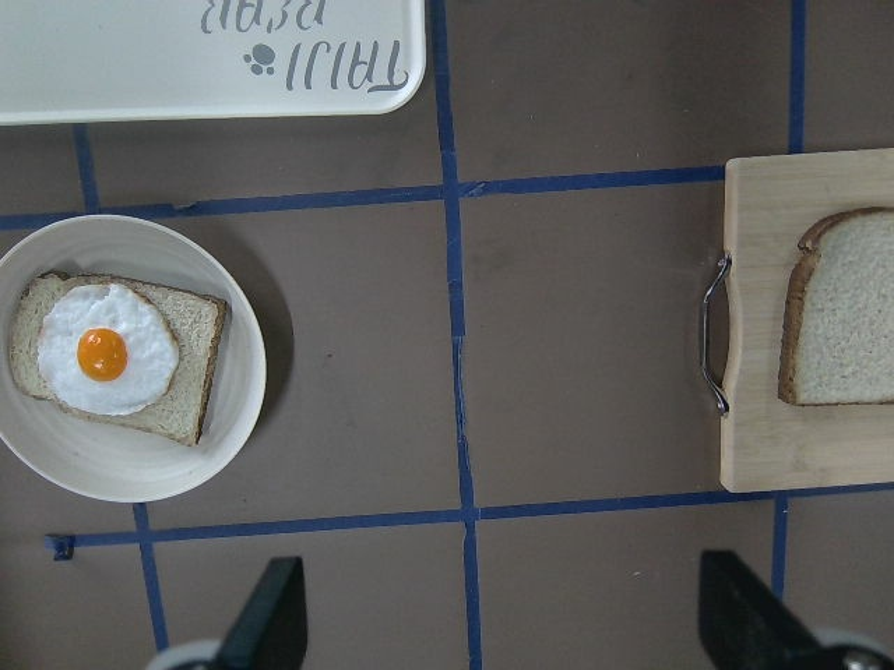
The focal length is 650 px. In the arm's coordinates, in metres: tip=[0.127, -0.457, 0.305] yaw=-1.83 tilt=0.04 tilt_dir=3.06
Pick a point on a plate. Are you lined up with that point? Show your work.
Plate: pixel (101, 461)
Where the gripper would land: (465, 361)
Error right in the image: about -0.263 m
Error up in the image: about -0.069 m
Image right, in the arm's axes = (cos(yaw), sin(yaw)) = (cos(-1.83), sin(-1.83)) = (-0.256, -0.967)
Image up, in the arm's axes = (-sin(yaw), cos(yaw)) = (0.967, -0.256)
Move = error right * image right + error up * image up = -0.263 * (-0.256, -0.967) + (-0.069) * (0.967, -0.256) = (0.001, 0.272) m
Target = tip + move = (0.127, -0.457) + (0.001, 0.272) = (0.128, -0.185) m
Length of the move = sqrt(0.001^2 + 0.272^2) = 0.272 m
Lined up (within 0.02 m)? 0.272 >= 0.02, so no
